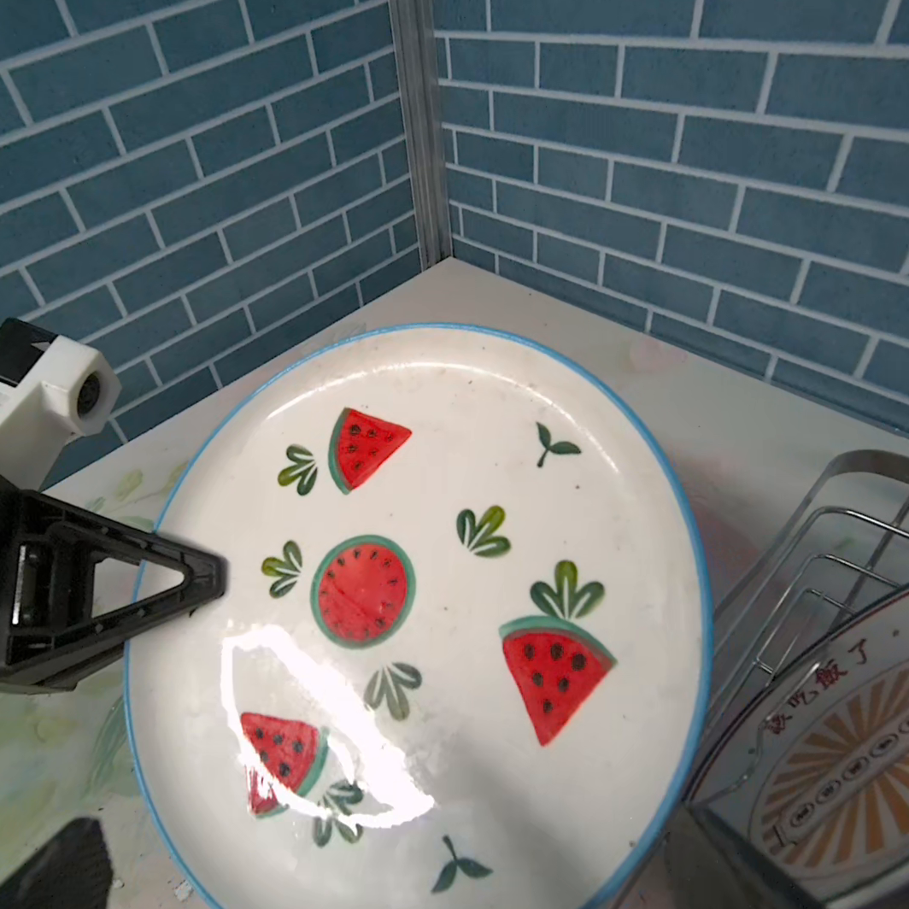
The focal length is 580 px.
How far to the left or right of where the gripper is pointing is the plain-backed plate near [436, 852]? Report lengths in m. Reply in plain English.
That's 0.019 m right.
How far does the camera sit from the plain-backed plate near [436, 852]? Report lengths in m. Reply in plain English.
It's roughly 0.173 m from the lens.
From the hand camera, give the plain-backed plate near [436, 852]'s vertical offset from the gripper centerline. Report lengths in m. Reply in plain English.
You need 0.075 m down.
